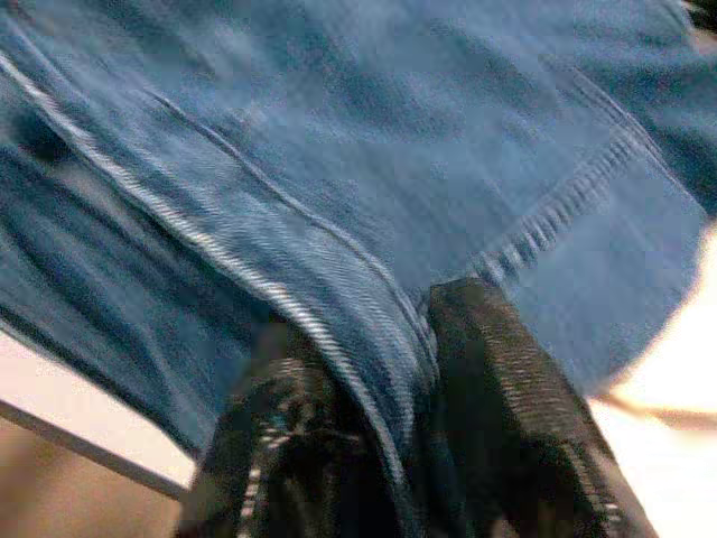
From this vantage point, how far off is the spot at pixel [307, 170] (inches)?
4.4 inches.
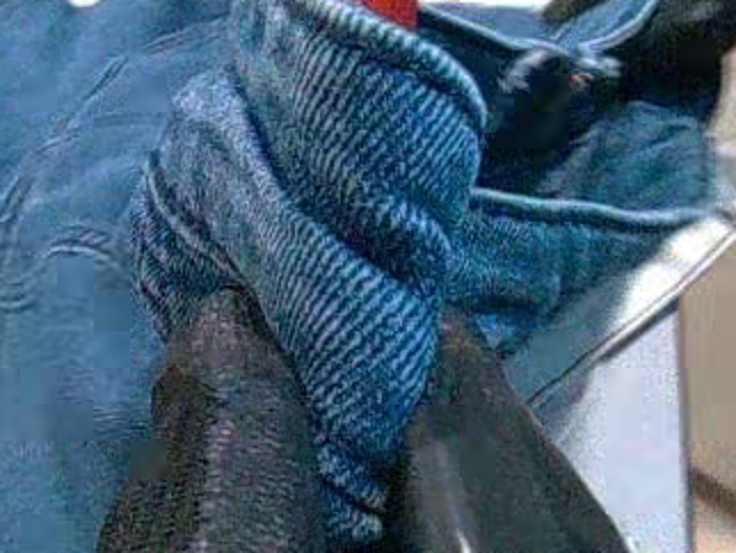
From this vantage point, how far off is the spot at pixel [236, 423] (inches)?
2.5 inches.
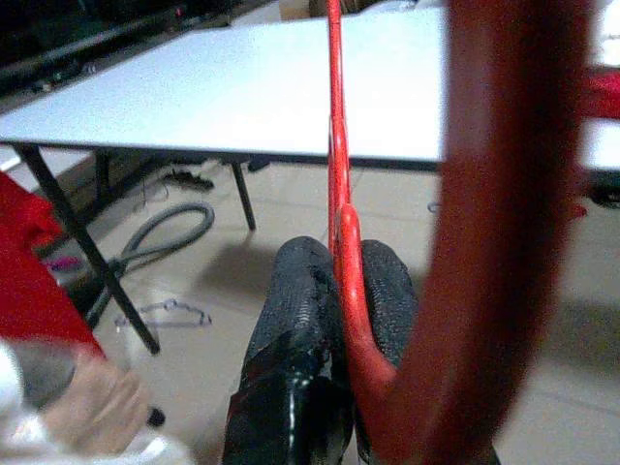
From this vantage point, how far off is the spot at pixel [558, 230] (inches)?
2.0 inches.
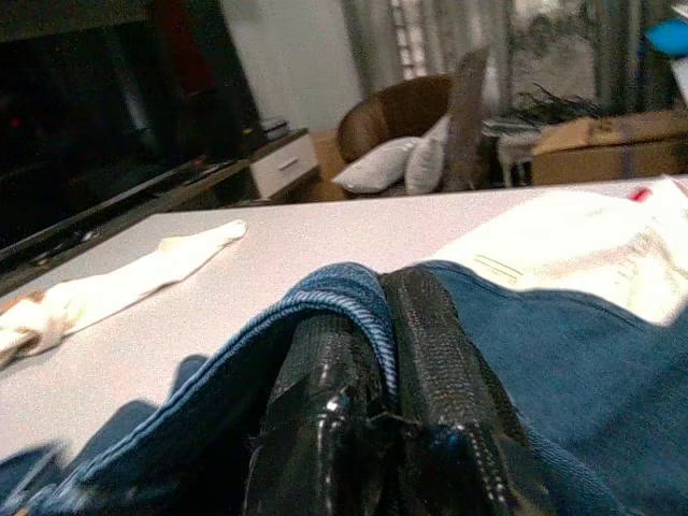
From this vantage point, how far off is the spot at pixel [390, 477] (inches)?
2.4 inches.
